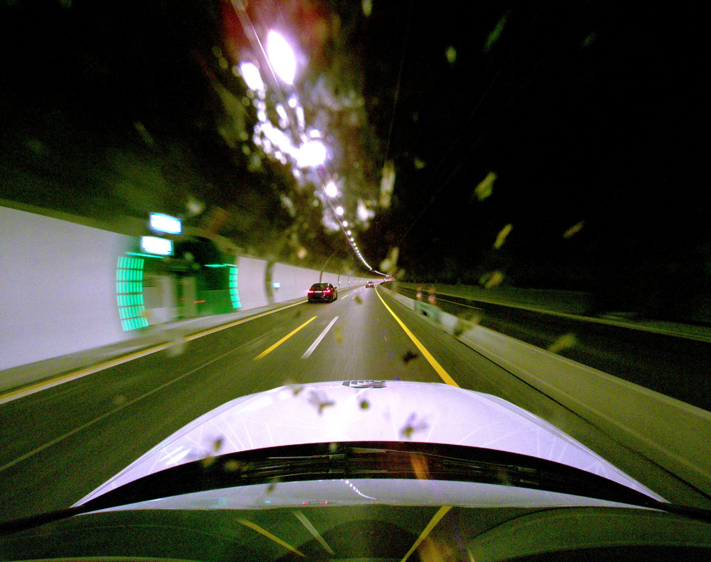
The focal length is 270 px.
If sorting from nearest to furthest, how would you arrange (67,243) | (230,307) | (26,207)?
(26,207), (67,243), (230,307)

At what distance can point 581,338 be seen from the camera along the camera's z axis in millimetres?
6702

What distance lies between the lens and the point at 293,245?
21.5 m

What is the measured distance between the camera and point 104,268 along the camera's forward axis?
23.3ft

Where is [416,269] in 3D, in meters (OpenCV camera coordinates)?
(11.24, -1.97, 53.61)

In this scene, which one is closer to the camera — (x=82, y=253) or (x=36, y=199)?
(x=36, y=199)

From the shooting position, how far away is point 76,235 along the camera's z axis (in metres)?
6.29

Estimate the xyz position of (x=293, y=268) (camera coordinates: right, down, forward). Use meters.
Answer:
(-6.22, -1.00, 24.59)

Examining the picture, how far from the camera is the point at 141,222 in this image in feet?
25.7

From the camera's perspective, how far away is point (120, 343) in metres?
6.86

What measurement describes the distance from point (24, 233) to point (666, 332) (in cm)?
1543

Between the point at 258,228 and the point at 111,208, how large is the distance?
311 inches

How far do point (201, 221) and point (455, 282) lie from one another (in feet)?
85.0

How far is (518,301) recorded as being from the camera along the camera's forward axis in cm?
1639

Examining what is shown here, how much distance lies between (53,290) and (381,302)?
51.5ft

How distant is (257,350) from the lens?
20.1 feet

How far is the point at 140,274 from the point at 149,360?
13.9ft

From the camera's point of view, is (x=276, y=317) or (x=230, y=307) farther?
(x=230, y=307)

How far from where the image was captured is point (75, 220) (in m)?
6.17

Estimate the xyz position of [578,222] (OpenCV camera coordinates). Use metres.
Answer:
(9.50, -2.43, 11.60)

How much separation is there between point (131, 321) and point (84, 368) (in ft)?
10.8

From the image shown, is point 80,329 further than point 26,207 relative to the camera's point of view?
Yes

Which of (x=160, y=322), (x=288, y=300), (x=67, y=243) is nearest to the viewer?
(x=67, y=243)
